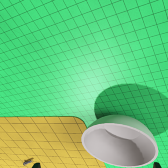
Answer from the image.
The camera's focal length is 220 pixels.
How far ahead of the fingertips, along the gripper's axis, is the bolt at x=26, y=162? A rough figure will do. About 8 in, forward only.
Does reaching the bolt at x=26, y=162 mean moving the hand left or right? Left, I think.
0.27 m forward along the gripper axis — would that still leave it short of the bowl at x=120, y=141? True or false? false
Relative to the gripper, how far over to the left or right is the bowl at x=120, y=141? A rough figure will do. That's 1 in right.
